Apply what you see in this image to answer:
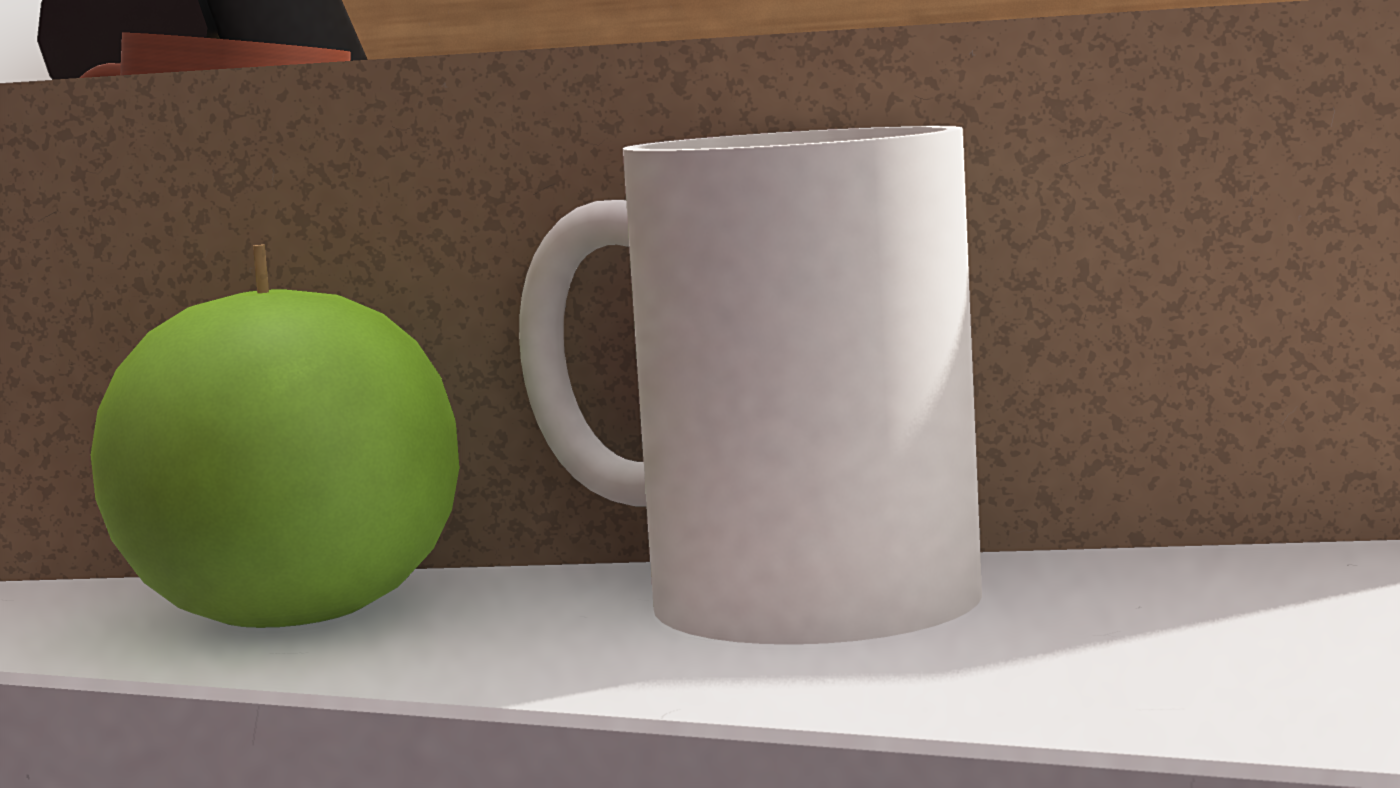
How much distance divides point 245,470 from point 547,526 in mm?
96

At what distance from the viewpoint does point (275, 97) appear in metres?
0.496

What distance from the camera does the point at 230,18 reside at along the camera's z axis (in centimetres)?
101.2

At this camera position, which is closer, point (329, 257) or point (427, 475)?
point (427, 475)

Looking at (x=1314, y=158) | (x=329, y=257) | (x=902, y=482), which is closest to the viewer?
(x=902, y=482)

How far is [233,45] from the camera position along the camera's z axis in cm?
78.8

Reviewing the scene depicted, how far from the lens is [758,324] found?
1.365ft

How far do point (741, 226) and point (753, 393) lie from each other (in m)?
0.033

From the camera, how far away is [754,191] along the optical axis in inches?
16.22

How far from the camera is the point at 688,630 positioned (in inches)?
17.23

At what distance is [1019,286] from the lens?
481 mm

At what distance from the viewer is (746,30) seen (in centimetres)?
115.3

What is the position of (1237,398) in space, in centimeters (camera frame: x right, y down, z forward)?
(12.0, 0.1, 47.9)

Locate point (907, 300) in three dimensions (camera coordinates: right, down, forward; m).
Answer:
(0.041, -0.018, 0.420)

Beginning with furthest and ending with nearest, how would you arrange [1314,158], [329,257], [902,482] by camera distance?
[329,257] → [1314,158] → [902,482]

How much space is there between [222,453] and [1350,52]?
254 millimetres

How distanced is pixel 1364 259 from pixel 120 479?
0.270m

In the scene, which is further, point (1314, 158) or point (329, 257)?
point (329, 257)

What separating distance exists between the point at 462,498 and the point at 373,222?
68 millimetres

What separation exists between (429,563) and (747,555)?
0.370ft

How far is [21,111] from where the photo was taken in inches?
19.88

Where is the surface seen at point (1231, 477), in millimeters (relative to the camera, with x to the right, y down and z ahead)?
(119, 19, 482)

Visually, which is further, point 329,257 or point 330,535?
point 329,257
